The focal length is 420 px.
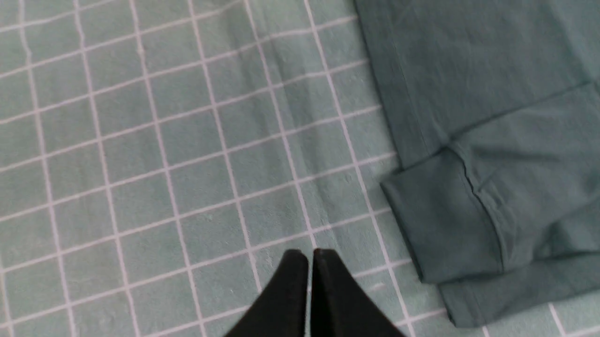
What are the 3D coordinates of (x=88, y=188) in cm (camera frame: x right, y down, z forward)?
(-16.7, 1.2, 33.2)

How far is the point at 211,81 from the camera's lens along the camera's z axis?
1.130 feet

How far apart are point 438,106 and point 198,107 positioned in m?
0.188

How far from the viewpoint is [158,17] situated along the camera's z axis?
1.191ft

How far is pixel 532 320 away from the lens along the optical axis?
0.945 feet

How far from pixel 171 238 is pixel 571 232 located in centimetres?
28.7

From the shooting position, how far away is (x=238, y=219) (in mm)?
318

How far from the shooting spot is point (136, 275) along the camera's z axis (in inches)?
12.42

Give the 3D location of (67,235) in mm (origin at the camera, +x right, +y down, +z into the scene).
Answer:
(-180, 47, 326)

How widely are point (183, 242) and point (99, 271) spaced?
0.067 metres

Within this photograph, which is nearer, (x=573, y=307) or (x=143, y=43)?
(x=573, y=307)

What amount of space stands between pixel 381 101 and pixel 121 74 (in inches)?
8.45

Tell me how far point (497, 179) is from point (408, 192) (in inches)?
2.51

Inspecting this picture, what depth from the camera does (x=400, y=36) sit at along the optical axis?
34.1cm

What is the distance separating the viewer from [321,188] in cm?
31.7

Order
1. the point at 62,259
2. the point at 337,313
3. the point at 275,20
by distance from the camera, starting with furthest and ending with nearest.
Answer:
1. the point at 275,20
2. the point at 62,259
3. the point at 337,313

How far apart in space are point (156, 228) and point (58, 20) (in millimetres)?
209

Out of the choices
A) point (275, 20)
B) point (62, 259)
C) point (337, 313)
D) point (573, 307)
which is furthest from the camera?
point (275, 20)

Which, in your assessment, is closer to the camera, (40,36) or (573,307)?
(573,307)

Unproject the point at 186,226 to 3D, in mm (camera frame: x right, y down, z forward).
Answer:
(-87, 40, 320)

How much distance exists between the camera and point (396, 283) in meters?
0.299

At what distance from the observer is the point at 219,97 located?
13.42 inches

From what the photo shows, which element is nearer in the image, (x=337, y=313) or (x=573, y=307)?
(x=337, y=313)
